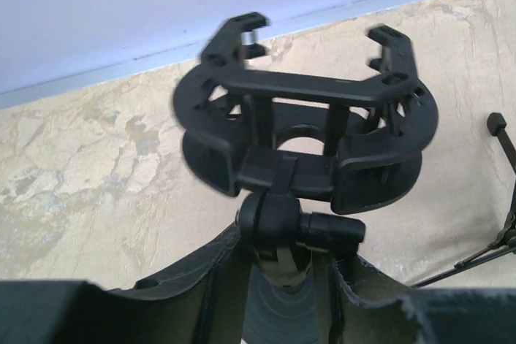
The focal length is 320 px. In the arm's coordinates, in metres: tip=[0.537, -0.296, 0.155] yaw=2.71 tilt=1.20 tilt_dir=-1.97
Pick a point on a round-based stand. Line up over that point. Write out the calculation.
Round-based stand: pixel (278, 321)
Where the gripper would land: (282, 222)
Error right in the picture ≈ -0.018 m
Error up in the picture ≈ -0.054 m
Picture right, in the arm's axes = (cos(yaw), sin(yaw)) = (cos(2.71), sin(2.71)) = (-0.908, 0.418)
Picture up, in the arm's axes = (-sin(yaw), cos(yaw)) = (-0.418, -0.908)
Move = error right × picture right + error up × picture up = -0.018 × (-0.908, 0.418) + (-0.054) × (-0.418, -0.908) = (0.039, 0.042) m
Goal = tip + move = (0.537, -0.296) + (0.039, 0.042) = (0.576, -0.254) m
Length of the move = √(0.039² + 0.042²) = 0.057 m
Lined up already (within 0.02 m)? 0.057 ≥ 0.02, so no
